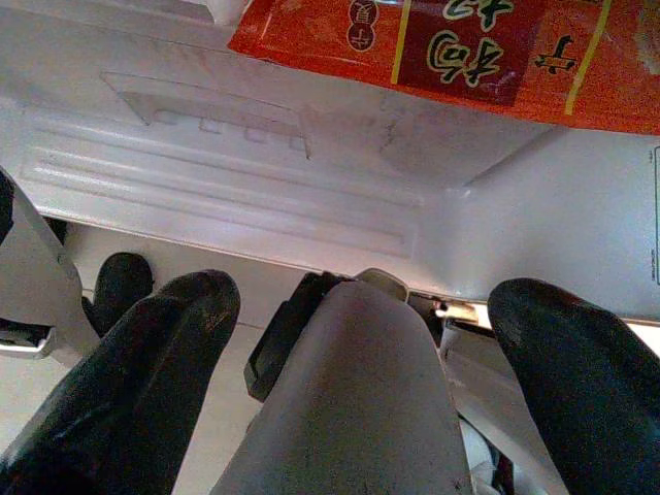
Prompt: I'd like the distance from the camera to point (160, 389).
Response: 6.5 cm

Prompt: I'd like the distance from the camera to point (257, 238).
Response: 44.5 cm

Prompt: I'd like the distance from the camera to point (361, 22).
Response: 14.7 cm

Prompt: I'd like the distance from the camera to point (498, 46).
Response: 14.2 cm

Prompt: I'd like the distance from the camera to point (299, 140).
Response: 40.4 cm

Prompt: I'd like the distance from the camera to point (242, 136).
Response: 42.5 cm

